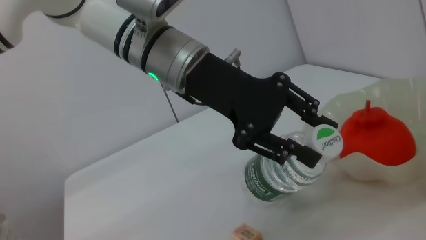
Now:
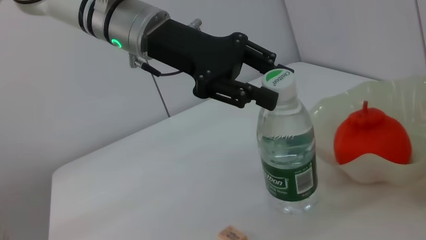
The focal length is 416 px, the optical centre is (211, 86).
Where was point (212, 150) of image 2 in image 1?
[222, 152]
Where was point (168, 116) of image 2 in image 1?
[177, 121]
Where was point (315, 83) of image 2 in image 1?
[321, 84]
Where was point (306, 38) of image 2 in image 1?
[311, 41]
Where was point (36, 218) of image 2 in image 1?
[50, 226]
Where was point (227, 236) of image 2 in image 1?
[241, 233]
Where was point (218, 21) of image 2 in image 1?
[223, 26]
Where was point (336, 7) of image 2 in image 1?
[340, 9]
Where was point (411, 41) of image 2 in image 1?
[416, 39]
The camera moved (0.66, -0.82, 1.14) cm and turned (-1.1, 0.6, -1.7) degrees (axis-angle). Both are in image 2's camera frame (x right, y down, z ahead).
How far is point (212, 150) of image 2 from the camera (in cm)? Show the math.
Match in image 1: (222, 152)
Lens distortion: small
Corrected for the turn = (222, 152) rotated by (1.1, -0.6, 1.7) degrees = (216, 144)
Parallax in y = 144 - 150 = -6 px, too small to triangulate
Depth ≈ 70.5 cm
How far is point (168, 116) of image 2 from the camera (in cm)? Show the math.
Match in image 1: (177, 121)
Lens distortion: small
Corrected for the turn = (177, 121) rotated by (1.1, -0.6, 1.7) degrees = (172, 112)
Parallax in x = 172 - 168 = 4 px, too small to triangulate
Depth ≈ 94.1 cm
